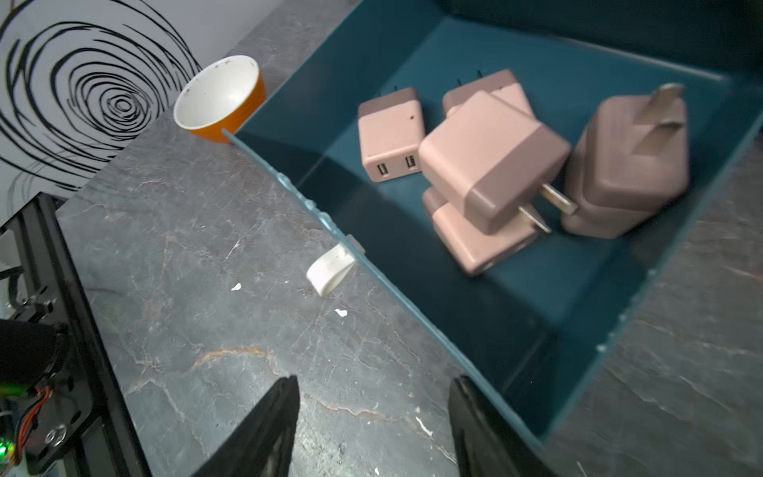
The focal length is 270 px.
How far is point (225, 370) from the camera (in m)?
0.236
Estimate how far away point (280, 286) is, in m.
0.256
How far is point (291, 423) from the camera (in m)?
0.086
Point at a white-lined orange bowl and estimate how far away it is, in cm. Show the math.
Position in the image: (219, 97)
Edge pixels: (191, 132), (254, 59)
Apparent size = sqrt((254 - 191)^2 + (132 - 59)^2) = 96 px
Actual size: about 11.8 cm
Distance from the camera = focal length * actual size / apparent size = 270 * 11.8 / 96 = 33.2 cm
